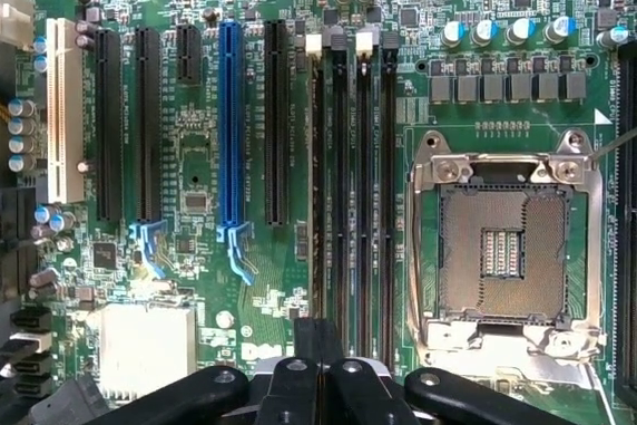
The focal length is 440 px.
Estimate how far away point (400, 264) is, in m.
0.191
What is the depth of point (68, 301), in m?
0.220
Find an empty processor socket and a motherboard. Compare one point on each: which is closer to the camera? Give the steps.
Empty processor socket: pixel (503, 250), depth ≈ 18.5 cm
Motherboard: pixel (203, 172), depth ≈ 20.7 cm
Comparison: 18.5 < 20.7
Answer: empty processor socket
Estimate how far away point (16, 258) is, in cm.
20.7
